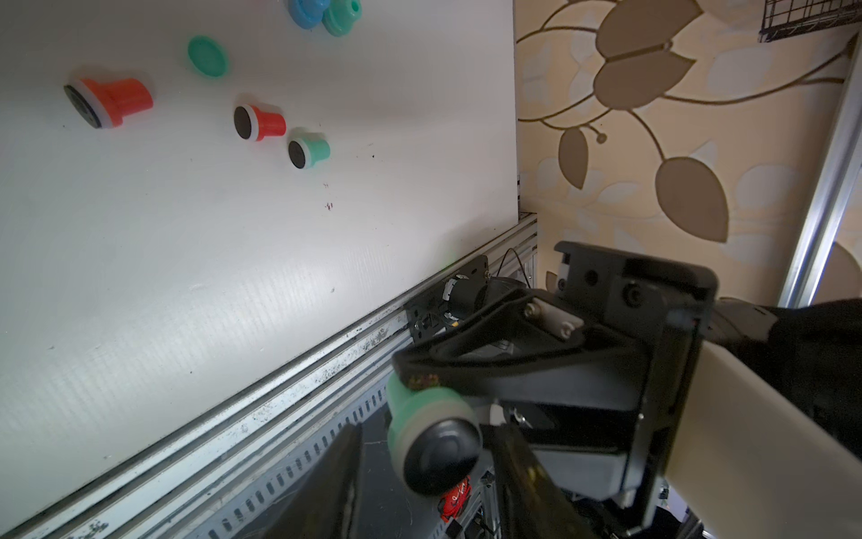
What is the position of the green stamp relative to the gripper's fingertip point, as x, y, z in centimetres with camera axes x right, y up, z backward?

[0.0, 0.5, 0.7]

